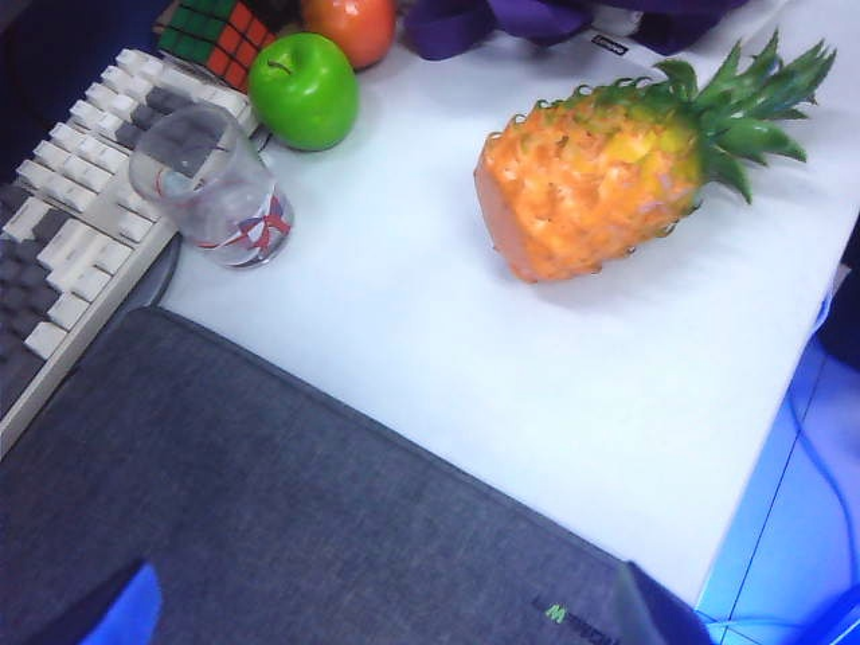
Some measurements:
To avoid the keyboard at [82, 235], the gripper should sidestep right.
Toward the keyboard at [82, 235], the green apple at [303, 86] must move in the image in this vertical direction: down.
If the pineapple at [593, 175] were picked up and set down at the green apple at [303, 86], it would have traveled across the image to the left.
